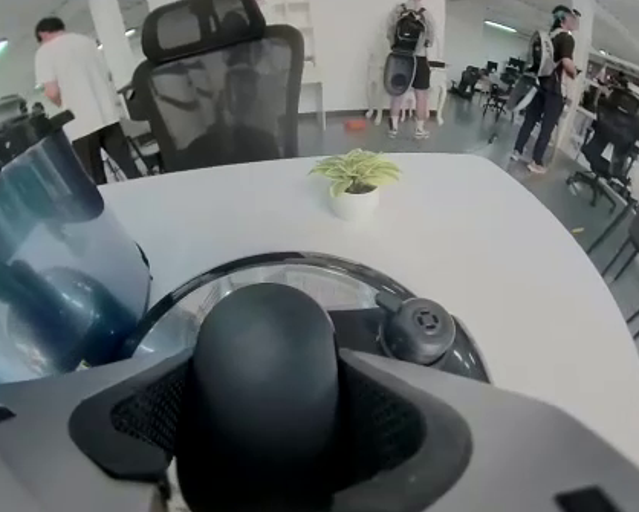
Kindly provide the distance between the point at (309, 243) and the point at (448, 242). Give it in inches. Just the number. 6.1
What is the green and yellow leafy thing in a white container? It is a small potted plant.
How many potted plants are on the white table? Just one.
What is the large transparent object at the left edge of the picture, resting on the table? It is a clear, bluish container with a dark top.
From this vantage point, how far off is the point at (289, 97) (inches)? Just the number. 22.2
How far is the black knob at (265, 370) located from the point at (289, 97) (inches)? Just the number. 27.2
